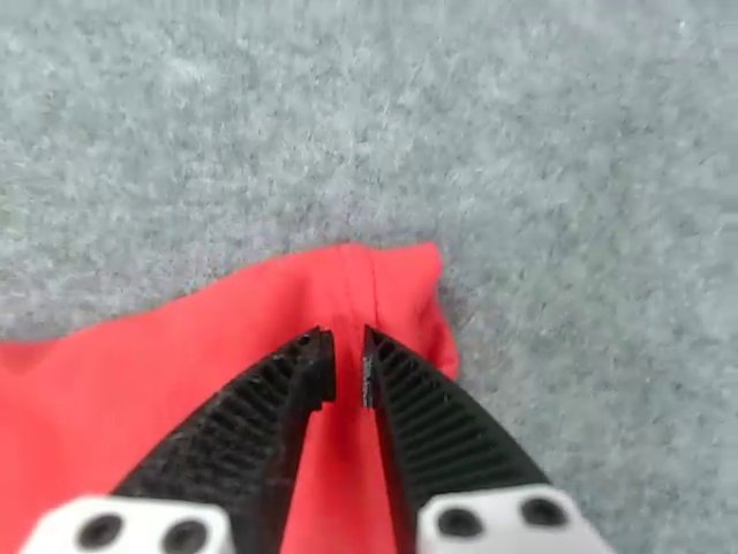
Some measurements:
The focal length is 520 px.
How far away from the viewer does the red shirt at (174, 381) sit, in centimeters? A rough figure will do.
Approx. 15 cm.

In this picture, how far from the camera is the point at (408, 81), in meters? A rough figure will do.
Approx. 0.17 m.

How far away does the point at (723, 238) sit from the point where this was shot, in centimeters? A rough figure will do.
Approx. 17 cm.

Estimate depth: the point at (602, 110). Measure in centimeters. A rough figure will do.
Approx. 17 cm.

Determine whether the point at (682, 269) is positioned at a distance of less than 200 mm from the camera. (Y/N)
Y.

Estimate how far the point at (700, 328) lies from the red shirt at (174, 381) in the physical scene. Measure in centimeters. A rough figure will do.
Approx. 16 cm.

